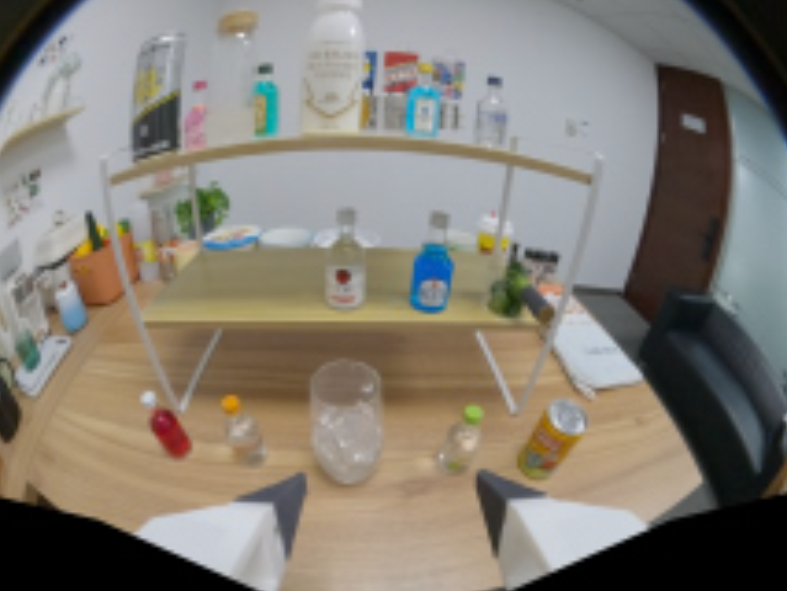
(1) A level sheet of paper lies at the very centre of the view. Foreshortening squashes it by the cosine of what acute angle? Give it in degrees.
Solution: 60
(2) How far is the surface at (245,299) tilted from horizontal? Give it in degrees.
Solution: 1
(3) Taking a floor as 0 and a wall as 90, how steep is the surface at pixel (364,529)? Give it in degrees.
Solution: 0
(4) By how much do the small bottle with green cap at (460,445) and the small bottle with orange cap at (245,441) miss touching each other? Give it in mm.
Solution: 195
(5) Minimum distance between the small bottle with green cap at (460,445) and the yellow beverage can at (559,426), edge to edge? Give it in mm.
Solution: 60
